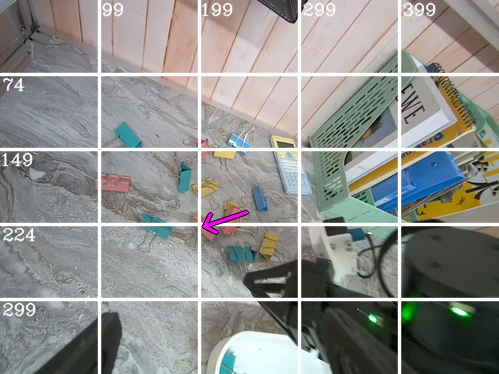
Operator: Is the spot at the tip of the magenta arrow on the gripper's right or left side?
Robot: Left
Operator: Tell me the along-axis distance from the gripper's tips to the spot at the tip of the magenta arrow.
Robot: Approximately 27.5 cm
